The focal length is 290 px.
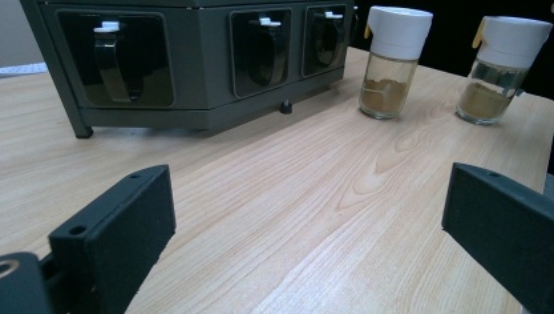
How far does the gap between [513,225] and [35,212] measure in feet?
0.932

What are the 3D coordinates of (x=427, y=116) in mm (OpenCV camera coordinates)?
(236, -64, 451)

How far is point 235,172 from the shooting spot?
0.284 metres

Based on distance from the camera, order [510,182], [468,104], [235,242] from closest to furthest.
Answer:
[510,182] → [235,242] → [468,104]

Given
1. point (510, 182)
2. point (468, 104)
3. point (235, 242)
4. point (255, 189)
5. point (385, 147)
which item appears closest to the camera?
point (510, 182)

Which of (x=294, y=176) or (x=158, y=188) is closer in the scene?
(x=158, y=188)

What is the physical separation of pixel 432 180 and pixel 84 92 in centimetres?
36.0

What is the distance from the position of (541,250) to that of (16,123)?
0.444 meters

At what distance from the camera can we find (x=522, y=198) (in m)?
0.072

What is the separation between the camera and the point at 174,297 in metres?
0.172

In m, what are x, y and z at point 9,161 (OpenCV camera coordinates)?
(-0.246, 0.004, 0.265)

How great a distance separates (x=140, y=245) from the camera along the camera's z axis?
0.077 meters

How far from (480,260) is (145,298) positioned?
17.0 cm

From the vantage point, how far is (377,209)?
25.5cm

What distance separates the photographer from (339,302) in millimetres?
178

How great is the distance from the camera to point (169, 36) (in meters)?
0.260

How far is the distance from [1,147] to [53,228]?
14.8cm

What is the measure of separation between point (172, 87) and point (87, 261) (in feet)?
0.823

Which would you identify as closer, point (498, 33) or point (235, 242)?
point (235, 242)

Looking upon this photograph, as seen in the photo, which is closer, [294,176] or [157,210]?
[157,210]

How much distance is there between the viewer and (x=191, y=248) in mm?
203

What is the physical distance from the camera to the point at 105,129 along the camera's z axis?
0.330 m

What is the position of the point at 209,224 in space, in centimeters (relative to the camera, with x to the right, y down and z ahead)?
(-5.2, 5.2, 22.4)
